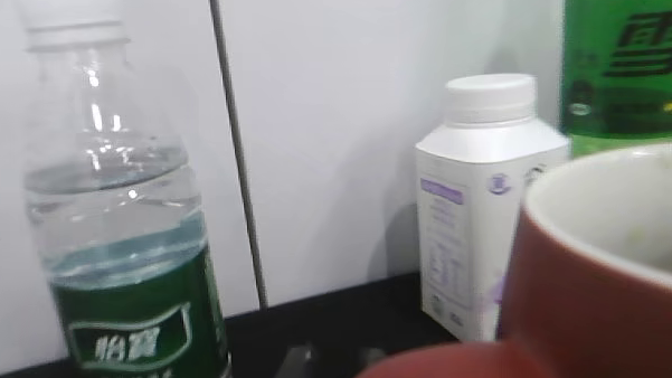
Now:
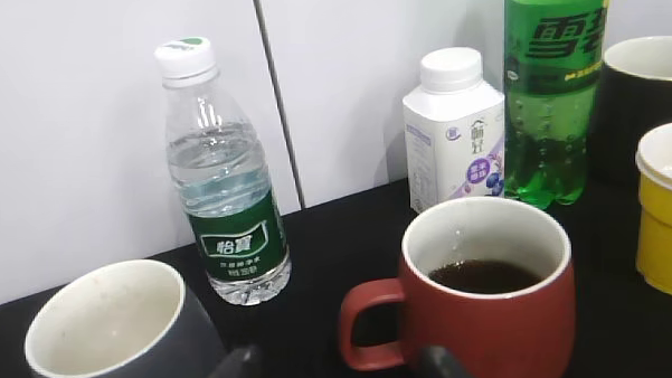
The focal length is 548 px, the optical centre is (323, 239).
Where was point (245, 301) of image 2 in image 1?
out of view
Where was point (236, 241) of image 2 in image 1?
[131, 337]
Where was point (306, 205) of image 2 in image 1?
[269, 303]
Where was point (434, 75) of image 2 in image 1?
[470, 98]
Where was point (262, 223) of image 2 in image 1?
[182, 307]
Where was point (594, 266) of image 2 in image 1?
out of view
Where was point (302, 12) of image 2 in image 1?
[276, 21]
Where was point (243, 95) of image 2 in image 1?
[182, 129]
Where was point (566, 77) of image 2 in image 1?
[666, 107]
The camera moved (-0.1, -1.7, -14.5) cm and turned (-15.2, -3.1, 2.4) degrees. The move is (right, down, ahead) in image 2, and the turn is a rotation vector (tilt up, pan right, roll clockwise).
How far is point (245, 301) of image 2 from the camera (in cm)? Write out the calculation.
In image 1: out of view, so can't triangulate
Estimated depth ≈ 37.1 cm
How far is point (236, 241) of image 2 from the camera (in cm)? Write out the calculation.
In image 1: (131, 337)
Lens distortion: small
With the camera's turn undone = (131, 337) rotated by (15.2, 3.1, -2.4) degrees = (167, 197)
Disparity in x = 167 - 236 = -69 px
Pixels from centre = 167 - 323 = -156 px
Depth = (focal length * move right - pixels from centre * move ahead) / disparity = (548 * (-0.1) - (-156) * (-14.5)) / (-69) = (-54.8 - 2262) / (-69) = -2316.8 / (-69) = 33.6 cm
